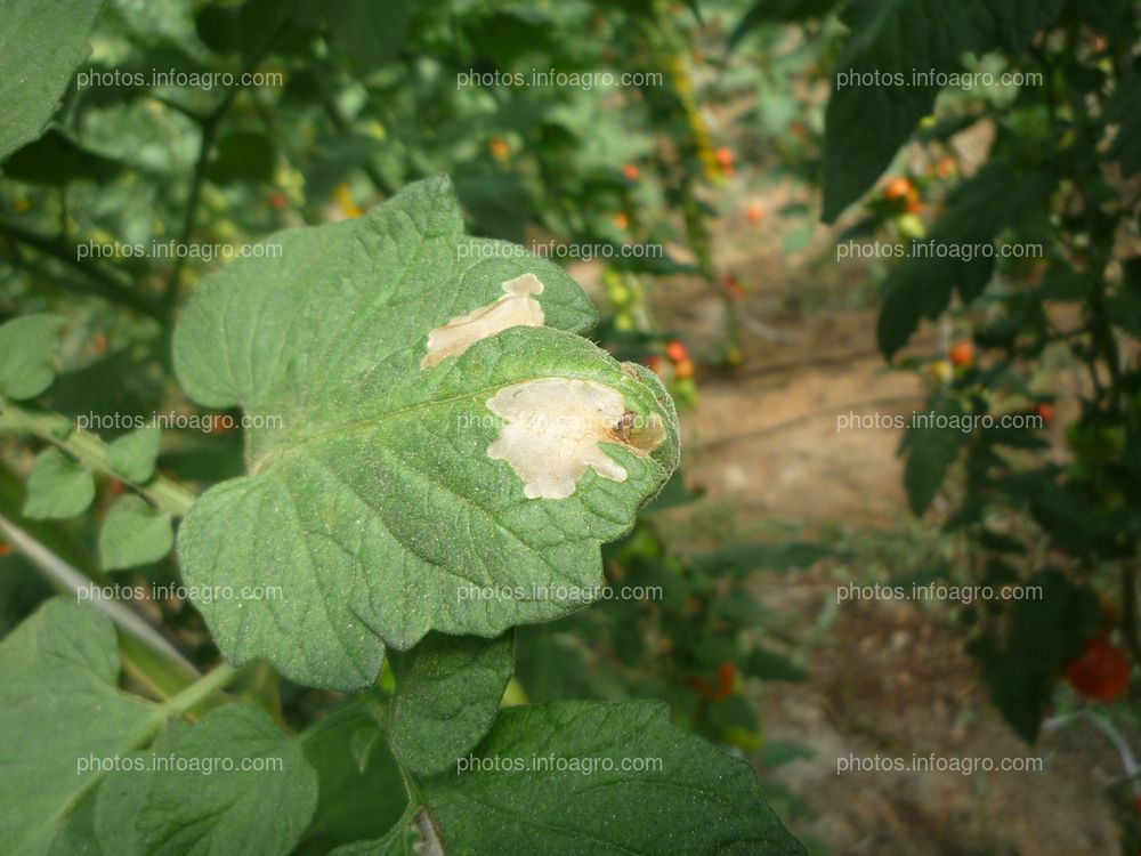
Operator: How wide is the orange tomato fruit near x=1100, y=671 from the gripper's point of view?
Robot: 3.2 cm.
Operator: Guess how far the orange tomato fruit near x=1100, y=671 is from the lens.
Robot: 68.6 cm.
